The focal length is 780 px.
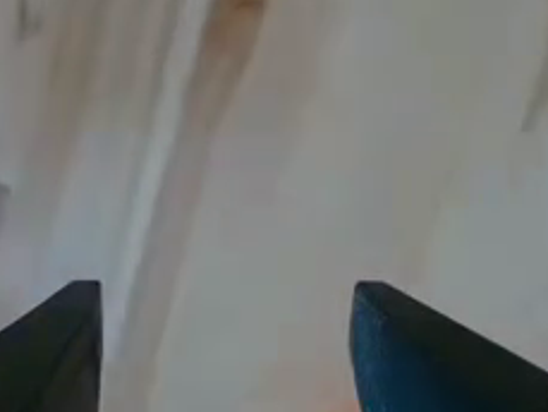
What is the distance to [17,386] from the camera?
0.071 metres

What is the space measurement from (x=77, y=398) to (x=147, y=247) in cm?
15.0

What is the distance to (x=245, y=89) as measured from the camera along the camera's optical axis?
225 mm

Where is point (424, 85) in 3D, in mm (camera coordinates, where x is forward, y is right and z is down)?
(234, 43, -36)

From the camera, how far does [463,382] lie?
0.080m

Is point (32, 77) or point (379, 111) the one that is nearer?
point (32, 77)

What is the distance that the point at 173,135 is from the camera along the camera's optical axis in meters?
0.225

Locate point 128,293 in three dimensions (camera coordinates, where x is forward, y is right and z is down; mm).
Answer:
(237, -46, 27)

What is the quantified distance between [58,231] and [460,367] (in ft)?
0.547

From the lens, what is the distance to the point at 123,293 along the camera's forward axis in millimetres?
237

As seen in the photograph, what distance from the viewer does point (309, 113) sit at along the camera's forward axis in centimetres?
23.1

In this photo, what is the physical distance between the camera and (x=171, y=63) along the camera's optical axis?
218mm

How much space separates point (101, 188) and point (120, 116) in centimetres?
2.2

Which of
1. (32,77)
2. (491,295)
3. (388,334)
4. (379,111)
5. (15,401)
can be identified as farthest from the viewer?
(491,295)

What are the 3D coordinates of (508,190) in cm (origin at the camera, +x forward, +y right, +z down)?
(25.0, 7.1, -0.5)

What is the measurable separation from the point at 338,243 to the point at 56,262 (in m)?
0.087

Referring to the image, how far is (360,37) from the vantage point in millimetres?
227

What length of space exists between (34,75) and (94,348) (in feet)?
0.455

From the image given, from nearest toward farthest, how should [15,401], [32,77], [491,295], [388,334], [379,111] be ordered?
[15,401], [388,334], [32,77], [379,111], [491,295]

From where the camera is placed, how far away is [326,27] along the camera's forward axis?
8.81 inches

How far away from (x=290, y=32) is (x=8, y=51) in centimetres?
8.0

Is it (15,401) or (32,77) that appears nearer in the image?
(15,401)

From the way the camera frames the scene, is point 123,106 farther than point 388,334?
Yes
